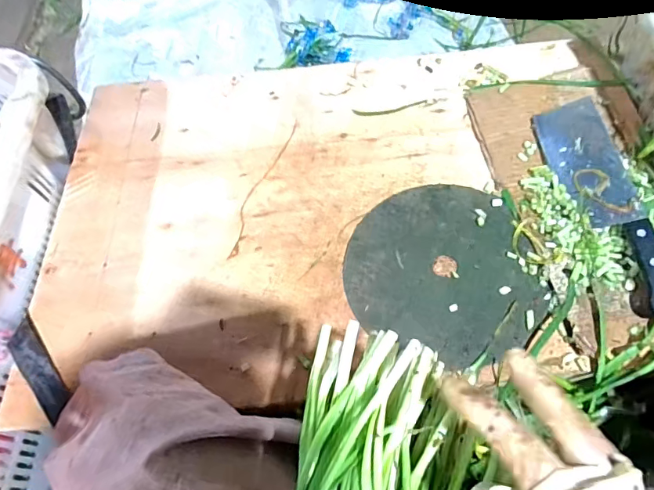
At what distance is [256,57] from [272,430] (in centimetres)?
84.2

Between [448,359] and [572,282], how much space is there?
14.8 centimetres

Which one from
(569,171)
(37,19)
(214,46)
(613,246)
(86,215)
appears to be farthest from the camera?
(37,19)

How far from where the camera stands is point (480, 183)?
1.665 ft

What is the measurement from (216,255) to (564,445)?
39.4 cm

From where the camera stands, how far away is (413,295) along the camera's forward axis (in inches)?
18.00

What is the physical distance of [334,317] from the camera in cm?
45.8

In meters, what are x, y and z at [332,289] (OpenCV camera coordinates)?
(0.007, 0.047, 0.476)

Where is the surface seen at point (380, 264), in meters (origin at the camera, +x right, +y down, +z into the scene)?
(0.058, 0.021, 0.477)

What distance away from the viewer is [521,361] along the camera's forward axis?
236mm

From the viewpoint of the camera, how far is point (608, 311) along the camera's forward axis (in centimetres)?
41.4

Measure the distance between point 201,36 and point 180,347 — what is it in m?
0.837

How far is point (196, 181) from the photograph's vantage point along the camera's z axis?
56.1 cm

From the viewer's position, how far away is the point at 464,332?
431 mm

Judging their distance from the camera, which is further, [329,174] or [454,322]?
[329,174]

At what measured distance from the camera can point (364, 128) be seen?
570mm

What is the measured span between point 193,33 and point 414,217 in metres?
0.824

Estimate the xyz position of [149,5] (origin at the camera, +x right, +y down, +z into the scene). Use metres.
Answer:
(-0.421, -0.572, 1.112)

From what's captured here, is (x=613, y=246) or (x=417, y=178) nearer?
(x=613, y=246)

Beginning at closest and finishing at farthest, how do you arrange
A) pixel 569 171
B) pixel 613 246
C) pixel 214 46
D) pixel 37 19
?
pixel 613 246 → pixel 569 171 → pixel 214 46 → pixel 37 19

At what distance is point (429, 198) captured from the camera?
507mm

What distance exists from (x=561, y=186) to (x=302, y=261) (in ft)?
0.974

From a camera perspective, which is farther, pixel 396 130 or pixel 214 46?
pixel 214 46
